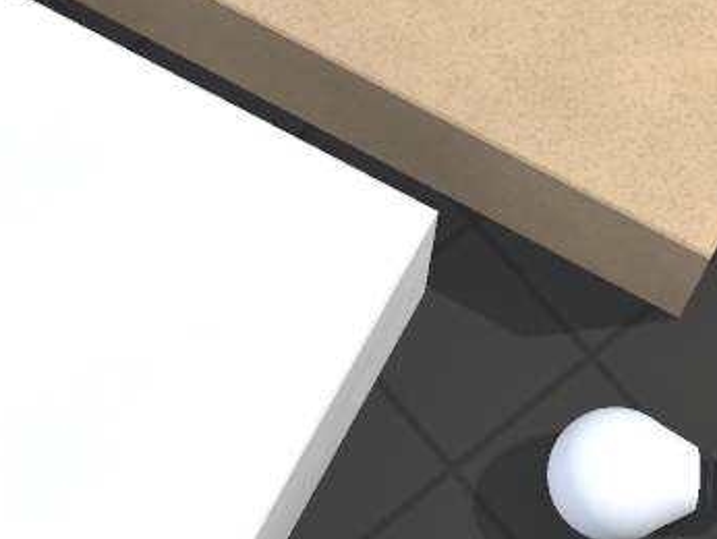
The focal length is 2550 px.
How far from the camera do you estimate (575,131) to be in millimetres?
537

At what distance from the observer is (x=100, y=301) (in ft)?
1.68

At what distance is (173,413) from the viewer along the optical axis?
1.655 ft

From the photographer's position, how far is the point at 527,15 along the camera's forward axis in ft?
1.79

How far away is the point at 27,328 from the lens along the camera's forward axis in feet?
1.67

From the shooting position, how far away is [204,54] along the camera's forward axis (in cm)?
58.1

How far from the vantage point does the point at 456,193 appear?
0.58m

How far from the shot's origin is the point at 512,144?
53.6 cm
